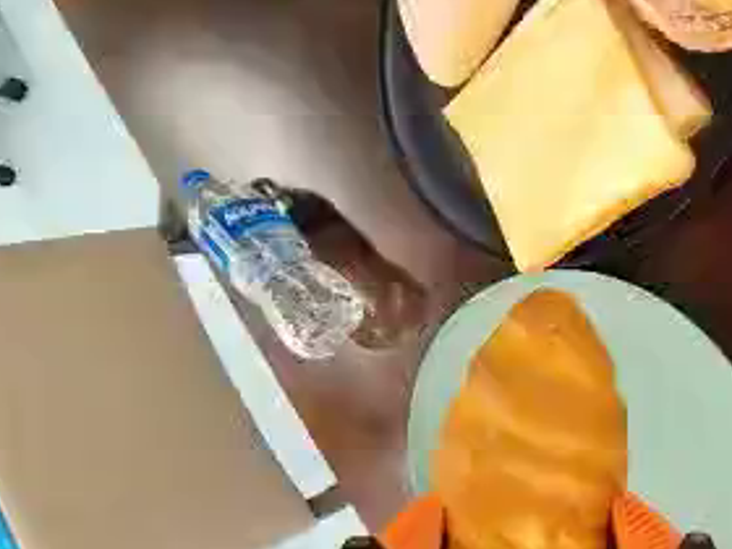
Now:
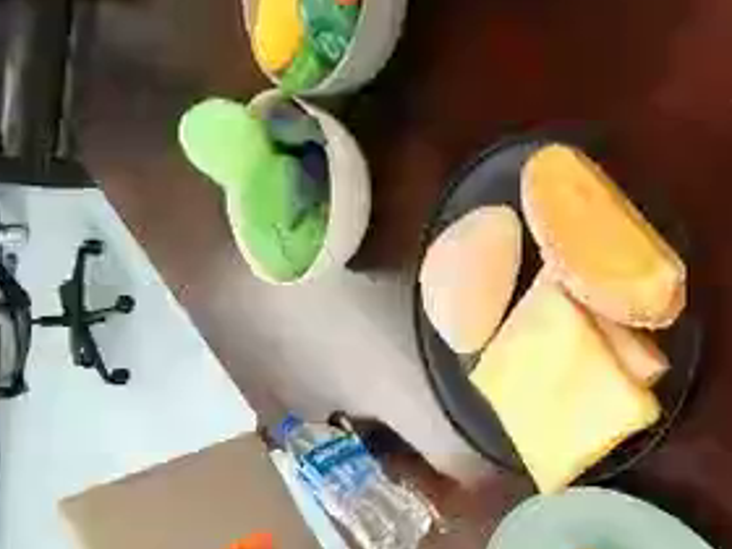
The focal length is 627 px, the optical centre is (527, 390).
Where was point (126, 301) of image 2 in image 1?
[18, 86]
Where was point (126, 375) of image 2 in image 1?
[12, 174]
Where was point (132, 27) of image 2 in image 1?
out of view
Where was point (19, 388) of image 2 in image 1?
out of view
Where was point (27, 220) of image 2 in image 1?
out of view
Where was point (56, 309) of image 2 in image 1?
out of view
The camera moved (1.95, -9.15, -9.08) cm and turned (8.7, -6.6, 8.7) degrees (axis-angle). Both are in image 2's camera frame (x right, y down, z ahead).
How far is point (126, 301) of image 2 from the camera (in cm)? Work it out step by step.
Match in image 1: (18, 86)
Lens distortion: too large to triangulate
Estimated depth ≈ 264.9 cm
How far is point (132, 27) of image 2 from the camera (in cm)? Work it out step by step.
Match in image 1: out of view, so can't triangulate
Estimated depth ≈ 80.6 cm
